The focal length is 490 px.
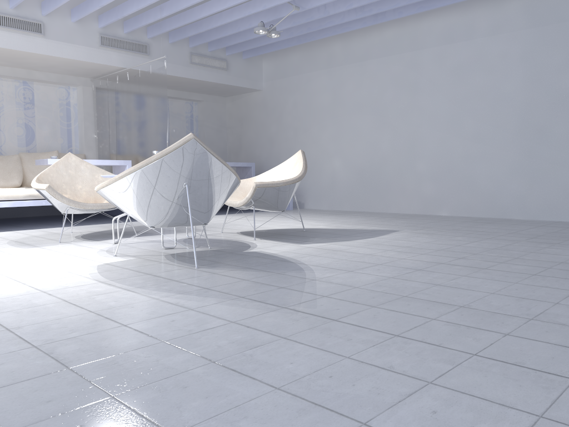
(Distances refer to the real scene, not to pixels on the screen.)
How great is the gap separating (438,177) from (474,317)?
4806 mm

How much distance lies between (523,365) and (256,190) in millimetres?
2774

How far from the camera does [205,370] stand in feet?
4.25

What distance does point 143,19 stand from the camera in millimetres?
6257

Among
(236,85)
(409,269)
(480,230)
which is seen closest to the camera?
(409,269)

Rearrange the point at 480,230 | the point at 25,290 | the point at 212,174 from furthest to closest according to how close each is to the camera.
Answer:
the point at 480,230 → the point at 212,174 → the point at 25,290

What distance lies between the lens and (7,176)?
20.8 feet

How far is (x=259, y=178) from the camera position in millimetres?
4724

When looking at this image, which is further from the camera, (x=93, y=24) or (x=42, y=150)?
(x=42, y=150)

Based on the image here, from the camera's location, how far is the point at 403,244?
3658mm

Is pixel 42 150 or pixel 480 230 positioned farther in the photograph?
pixel 42 150

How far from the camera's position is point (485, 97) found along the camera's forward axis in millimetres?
5839

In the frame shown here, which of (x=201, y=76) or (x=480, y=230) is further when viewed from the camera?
(x=201, y=76)

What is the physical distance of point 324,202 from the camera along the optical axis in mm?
7661

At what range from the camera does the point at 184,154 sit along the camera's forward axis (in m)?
2.75

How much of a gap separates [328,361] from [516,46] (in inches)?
213

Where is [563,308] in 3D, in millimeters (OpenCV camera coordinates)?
(1054, 358, 1863)

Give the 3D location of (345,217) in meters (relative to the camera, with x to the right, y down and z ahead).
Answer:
(0.76, 0.05, 6.18)

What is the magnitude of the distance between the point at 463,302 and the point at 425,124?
190 inches

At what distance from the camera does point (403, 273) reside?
2554mm

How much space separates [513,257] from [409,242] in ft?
2.81

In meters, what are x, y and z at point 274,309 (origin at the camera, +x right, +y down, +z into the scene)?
(-0.04, 0.37, 1.88)

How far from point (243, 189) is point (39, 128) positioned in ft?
13.3
